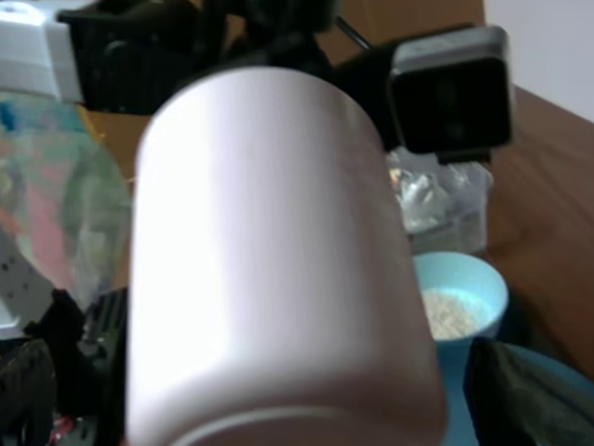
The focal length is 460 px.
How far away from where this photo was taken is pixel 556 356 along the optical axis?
43.7 centimetres

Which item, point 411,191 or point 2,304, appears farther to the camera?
point 411,191

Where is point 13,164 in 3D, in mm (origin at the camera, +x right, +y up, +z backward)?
(-633, 131, -957)

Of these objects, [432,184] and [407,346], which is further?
[432,184]

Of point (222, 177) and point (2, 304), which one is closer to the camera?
point (222, 177)

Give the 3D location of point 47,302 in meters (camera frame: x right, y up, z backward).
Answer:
(-0.268, -0.086, -0.467)

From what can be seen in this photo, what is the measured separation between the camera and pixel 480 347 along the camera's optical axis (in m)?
0.096

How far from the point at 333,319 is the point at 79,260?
45.10 inches

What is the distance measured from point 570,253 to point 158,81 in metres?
0.480

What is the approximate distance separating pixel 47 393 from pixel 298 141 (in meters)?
0.074

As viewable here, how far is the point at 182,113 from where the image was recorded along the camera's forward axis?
0.363 ft

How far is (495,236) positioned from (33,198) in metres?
0.950

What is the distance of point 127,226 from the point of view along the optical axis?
1.068m

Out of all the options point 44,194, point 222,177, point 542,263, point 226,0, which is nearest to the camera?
point 222,177

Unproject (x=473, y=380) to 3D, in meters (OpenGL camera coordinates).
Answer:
(0.035, -0.032, -0.097)

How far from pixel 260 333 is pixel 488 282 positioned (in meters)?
0.452

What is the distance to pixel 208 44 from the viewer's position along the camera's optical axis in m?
0.246

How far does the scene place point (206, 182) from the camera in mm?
94

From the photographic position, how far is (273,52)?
0.586 ft

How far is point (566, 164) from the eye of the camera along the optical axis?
65.3 centimetres

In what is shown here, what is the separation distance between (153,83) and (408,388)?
219 mm

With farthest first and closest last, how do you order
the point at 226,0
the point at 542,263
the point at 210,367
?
the point at 542,263 > the point at 226,0 > the point at 210,367

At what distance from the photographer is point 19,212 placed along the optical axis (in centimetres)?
100.4
